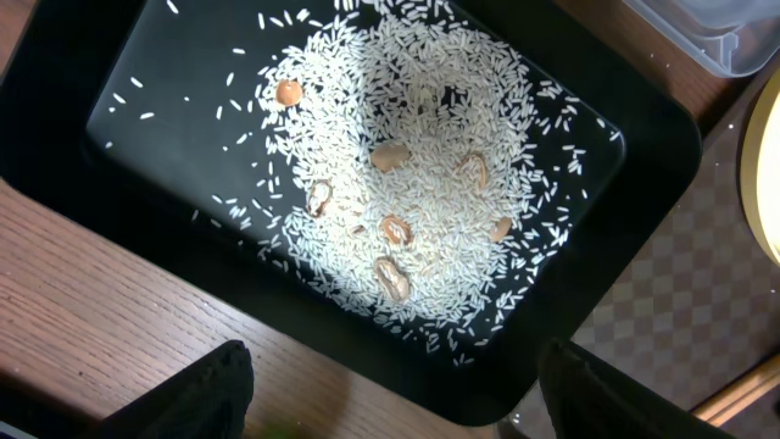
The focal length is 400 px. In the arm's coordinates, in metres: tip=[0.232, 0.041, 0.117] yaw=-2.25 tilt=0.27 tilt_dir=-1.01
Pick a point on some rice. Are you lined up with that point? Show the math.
Rice: at (354, 271)
Going straight down, the gripper lands at: (371, 236)
Offset right in the image ≈ -0.010 m
Offset up in the image ≈ -0.020 m
Image right, in the arm's axes = (cos(yaw), sin(yaw)) = (cos(-2.25), sin(-2.25)) = (-0.628, -0.778)
Image up, in the arm's axes = (-sin(yaw), cos(yaw)) = (0.778, -0.628)
Move = offset right * image right + offset up * image up = -0.010 * (-0.628, -0.778) + (-0.020) * (0.778, -0.628) = (-0.009, 0.020) m
Target = tip + move = (0.232, 0.041) + (-0.009, 0.020) = (0.223, 0.061) m
Distance to move = sqrt((-0.009)^2 + 0.020^2) = 0.022 m
Lined up (within 0.02 m)? 0.022 >= 0.02, so no
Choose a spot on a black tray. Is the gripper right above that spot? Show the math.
Black tray: at (585, 304)
Going straight down, the gripper lands at: (371, 236)
Offset right in the image ≈ 0.109 m
Offset up in the image ≈ -0.029 m
Image right, in the arm's axes = (cos(yaw), sin(yaw)) = (cos(-2.25), sin(-2.25)) = (-0.628, -0.778)
Image up, in the arm's axes = (-sin(yaw), cos(yaw)) = (0.778, -0.628)
Move = offset right * image right + offset up * image up = 0.109 * (-0.628, -0.778) + (-0.029) * (0.778, -0.628) = (-0.091, -0.067) m
Target = tip + move = (0.232, 0.041) + (-0.091, -0.067) = (0.141, -0.026) m
Distance to move = sqrt((-0.091)^2 + (-0.067)^2) = 0.113 m
Lined up (within 0.02 m)? 0.113 >= 0.02, so no
